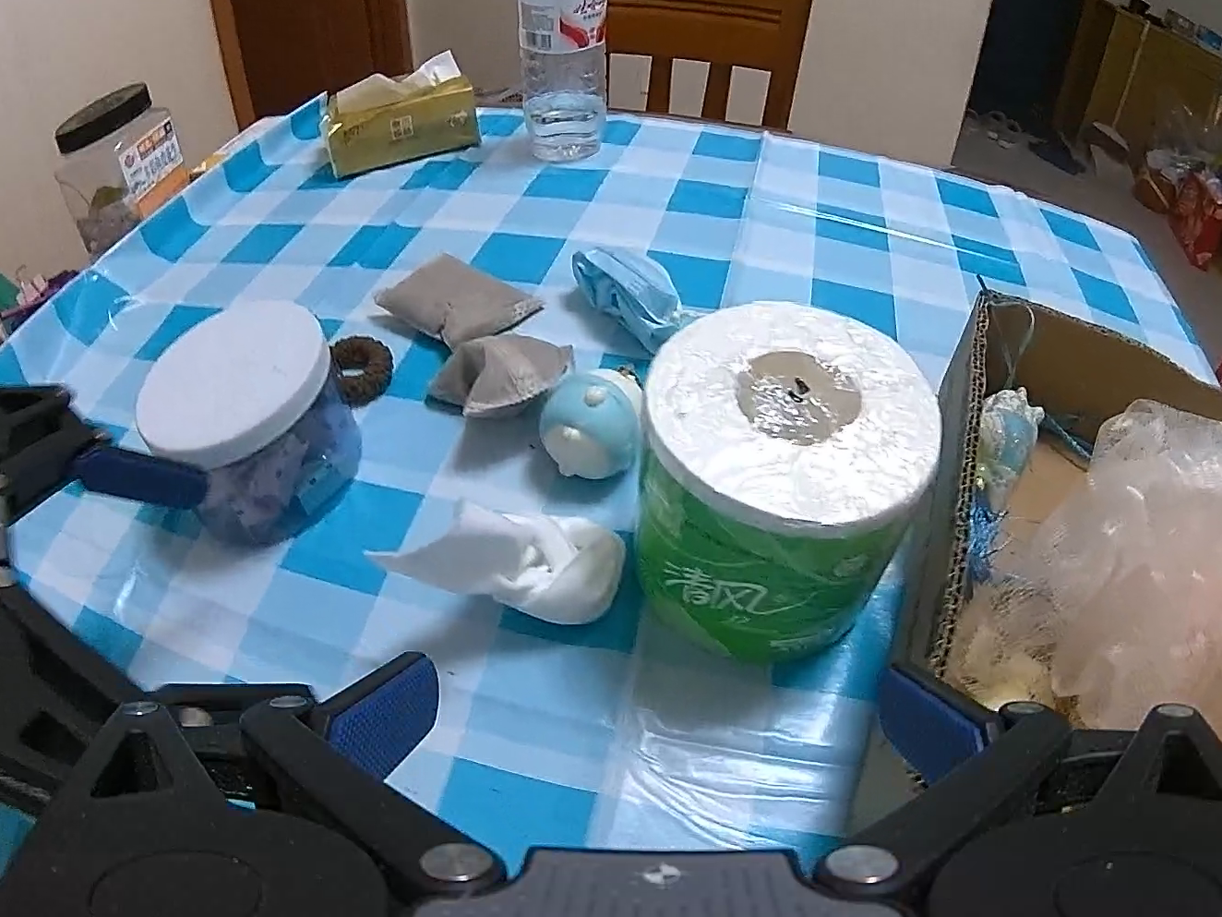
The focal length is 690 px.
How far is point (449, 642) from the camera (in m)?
0.26
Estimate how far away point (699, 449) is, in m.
0.20
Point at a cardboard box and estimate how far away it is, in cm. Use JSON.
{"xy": [1077, 368], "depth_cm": 29.7}
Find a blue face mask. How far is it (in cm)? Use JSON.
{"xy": [626, 285], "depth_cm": 34.0}
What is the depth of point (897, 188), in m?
0.51
